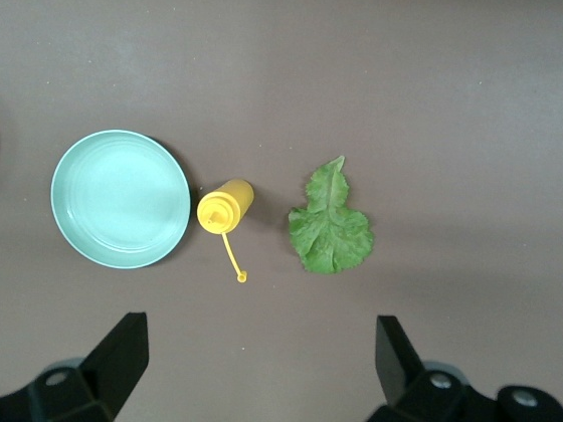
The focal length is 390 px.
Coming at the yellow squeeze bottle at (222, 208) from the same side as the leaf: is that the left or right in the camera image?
Right
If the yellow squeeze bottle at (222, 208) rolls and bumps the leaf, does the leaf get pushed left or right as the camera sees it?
Right
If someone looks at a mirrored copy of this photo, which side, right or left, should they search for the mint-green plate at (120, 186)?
Right
